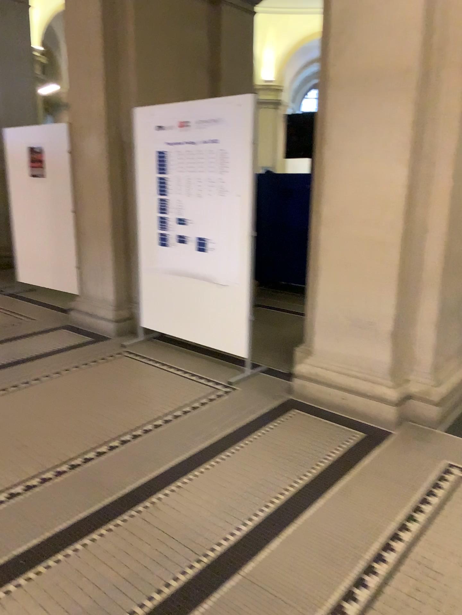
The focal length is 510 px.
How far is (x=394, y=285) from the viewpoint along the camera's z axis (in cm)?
288

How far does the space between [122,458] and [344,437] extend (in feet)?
3.99

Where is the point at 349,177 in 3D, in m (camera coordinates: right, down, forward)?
(0.70, -0.72, 3.00)

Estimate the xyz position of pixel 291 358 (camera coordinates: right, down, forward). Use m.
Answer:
(0.49, 0.46, 4.10)

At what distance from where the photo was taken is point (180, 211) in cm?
398

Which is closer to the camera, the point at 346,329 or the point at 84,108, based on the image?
the point at 346,329

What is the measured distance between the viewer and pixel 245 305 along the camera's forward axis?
3645 millimetres

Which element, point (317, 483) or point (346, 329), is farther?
point (346, 329)

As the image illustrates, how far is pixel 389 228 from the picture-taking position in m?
2.85

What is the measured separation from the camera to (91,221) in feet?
15.4

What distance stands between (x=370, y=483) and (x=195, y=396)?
4.47ft

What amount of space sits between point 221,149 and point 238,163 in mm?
208

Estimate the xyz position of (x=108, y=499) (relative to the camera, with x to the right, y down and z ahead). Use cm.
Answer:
(-55, 89, 229)

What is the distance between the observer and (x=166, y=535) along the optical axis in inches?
81.5

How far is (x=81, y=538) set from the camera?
6.73 ft

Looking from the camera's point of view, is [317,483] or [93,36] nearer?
[317,483]

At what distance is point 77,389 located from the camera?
3521 millimetres

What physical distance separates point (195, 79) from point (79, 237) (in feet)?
5.93

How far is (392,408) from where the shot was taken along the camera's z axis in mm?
2980

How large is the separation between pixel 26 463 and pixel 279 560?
4.50 feet

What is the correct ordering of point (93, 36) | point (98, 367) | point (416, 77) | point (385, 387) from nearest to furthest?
point (416, 77), point (385, 387), point (98, 367), point (93, 36)

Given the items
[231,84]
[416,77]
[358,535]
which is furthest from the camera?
[231,84]

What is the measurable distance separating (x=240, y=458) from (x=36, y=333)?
2.77m
